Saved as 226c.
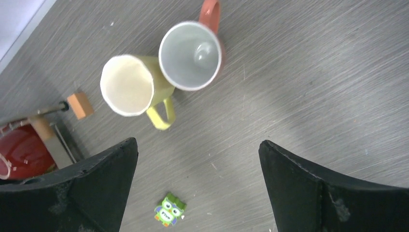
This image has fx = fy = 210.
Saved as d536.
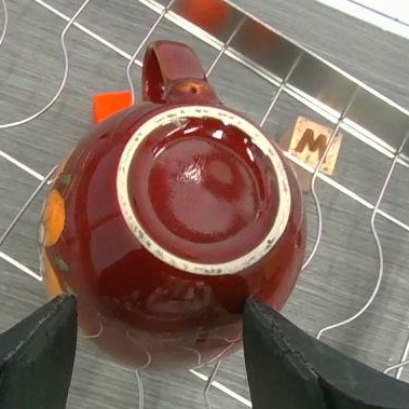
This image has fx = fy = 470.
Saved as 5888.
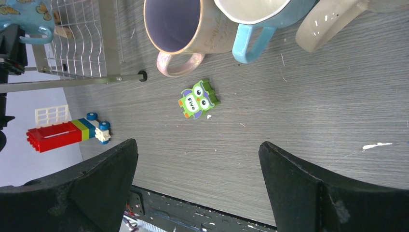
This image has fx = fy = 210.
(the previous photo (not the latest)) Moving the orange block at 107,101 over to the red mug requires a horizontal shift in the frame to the right.
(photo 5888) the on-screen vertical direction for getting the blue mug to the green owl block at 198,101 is down
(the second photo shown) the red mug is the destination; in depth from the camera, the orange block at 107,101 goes closer
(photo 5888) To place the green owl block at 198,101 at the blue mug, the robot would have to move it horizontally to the left in the image.
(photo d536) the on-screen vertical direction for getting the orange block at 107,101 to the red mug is down
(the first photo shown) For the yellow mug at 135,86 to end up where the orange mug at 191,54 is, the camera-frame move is 3.4 inches right, 2.3 inches up and 1.1 inches forward.
